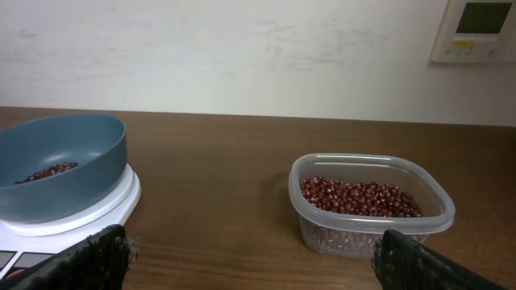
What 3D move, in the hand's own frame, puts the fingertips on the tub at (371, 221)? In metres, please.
0.104 m right, 0.090 m down, 0.115 m forward
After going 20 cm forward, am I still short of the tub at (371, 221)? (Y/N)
N
